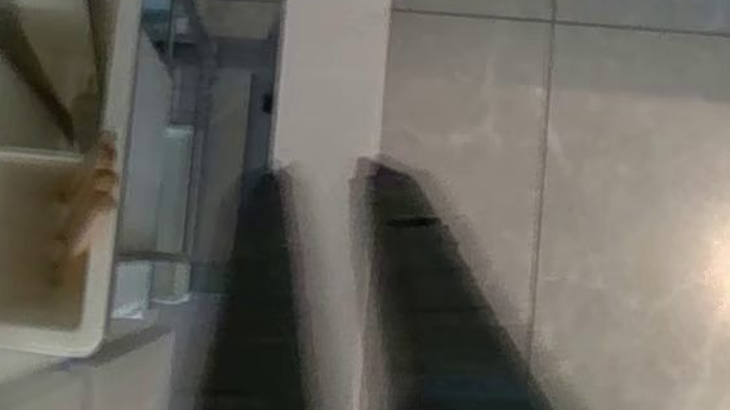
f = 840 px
(1) Along the viewing direction, how far away is pixel [698, 132]?
Solution: 92.8 cm
(2) From this vantage point, how far off is pixel [644, 206]?
Solution: 92.0 cm
(3) Pixel [47, 299] is how far from the camera?
Solution: 35.0 cm
(4) How much distance separates the camera from pixel [0, 192]?
Solution: 35.4 cm
(5) Pixel [47, 299] from pixel [698, 132], distance?
Solution: 76.2 cm
(6) How far does the camera sit from pixel [426, 78]?
Solution: 90.4 cm
